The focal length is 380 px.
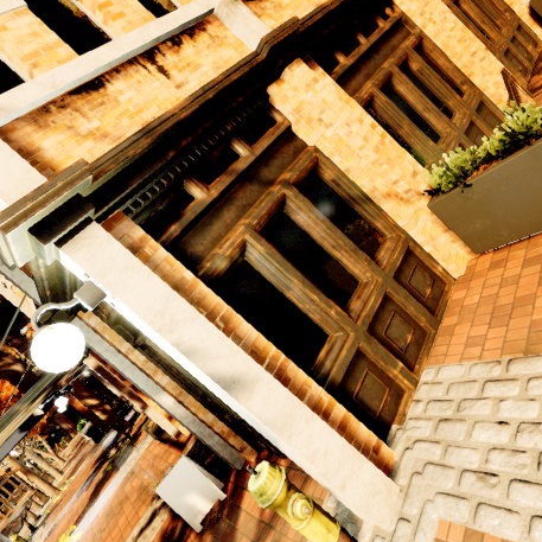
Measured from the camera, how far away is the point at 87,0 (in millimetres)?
3393

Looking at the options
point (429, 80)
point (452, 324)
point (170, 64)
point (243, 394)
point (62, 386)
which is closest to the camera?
point (243, 394)

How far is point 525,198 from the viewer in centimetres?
361

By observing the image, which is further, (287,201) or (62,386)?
(62,386)

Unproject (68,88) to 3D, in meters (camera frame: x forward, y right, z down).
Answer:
(2.98, -1.67, -1.51)

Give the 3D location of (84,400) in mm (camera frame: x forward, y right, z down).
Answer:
(15742, -7555, 5158)

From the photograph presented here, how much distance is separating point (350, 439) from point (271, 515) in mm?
1707

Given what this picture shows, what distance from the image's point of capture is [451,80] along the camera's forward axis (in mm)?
6358

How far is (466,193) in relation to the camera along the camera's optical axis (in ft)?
12.8

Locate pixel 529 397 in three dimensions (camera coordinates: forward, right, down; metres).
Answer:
(2.74, 1.79, 0.87)

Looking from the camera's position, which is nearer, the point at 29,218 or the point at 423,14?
the point at 29,218

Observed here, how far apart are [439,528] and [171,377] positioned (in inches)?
139

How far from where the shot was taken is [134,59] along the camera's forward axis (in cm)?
337

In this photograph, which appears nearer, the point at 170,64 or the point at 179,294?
the point at 179,294

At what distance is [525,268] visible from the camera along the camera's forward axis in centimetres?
369

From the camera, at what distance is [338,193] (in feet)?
14.3

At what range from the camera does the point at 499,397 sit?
2.93 m

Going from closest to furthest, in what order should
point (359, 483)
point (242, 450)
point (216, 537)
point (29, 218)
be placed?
point (29, 218) < point (359, 483) < point (216, 537) < point (242, 450)

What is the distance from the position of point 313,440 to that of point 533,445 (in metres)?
1.40

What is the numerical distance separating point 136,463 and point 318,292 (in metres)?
9.56

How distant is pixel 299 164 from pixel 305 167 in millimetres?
106

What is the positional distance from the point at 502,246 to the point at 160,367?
14.5 ft

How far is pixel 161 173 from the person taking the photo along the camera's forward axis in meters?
3.16
